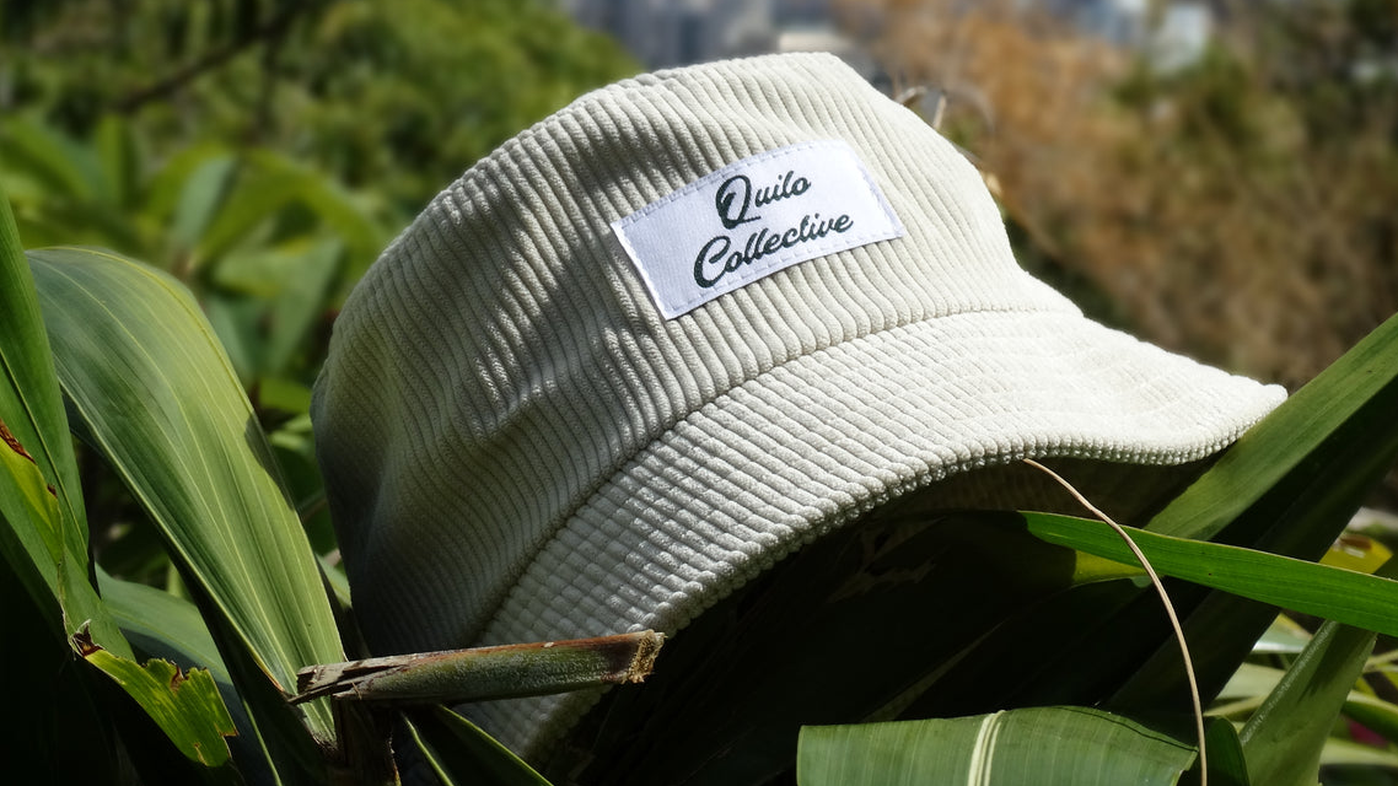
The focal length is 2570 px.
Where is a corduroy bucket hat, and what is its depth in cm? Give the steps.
Pixel: (697, 360)
Edge pixels: (321, 459), (1279, 388)
Apparent span = √((1279 - 321)² + (459 - 388)²) = 961 px
Physical span ≈ 26.2 cm
Distance = focal length · physical span / apparent span = 2570 · 26.2 / 961 = 70.1 cm
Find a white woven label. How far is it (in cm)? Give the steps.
Pixel: (756, 221)
Edge pixels: (632, 260), (876, 186)
Apparent span = √((876 - 632)² + (260 - 186)²) = 255 px
Physical span ≈ 7.0 cm
Distance = focal length · physical span / apparent span = 2570 · 7.0 / 255 = 70.5 cm
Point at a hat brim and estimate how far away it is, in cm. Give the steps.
Pixel: (844, 468)
Edge pixels: (482, 639), (1278, 389)
Apparent span = √((1278 - 482)² + (639 - 389)²) = 834 px
Physical span ≈ 21.6 cm
Distance = focal length · physical span / apparent span = 2570 · 21.6 / 834 = 66.6 cm
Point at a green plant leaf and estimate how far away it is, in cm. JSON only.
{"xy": [206, 511], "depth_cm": 67.3}
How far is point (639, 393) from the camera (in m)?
0.68
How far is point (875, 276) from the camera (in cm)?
70.8
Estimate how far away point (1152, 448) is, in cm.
69.2
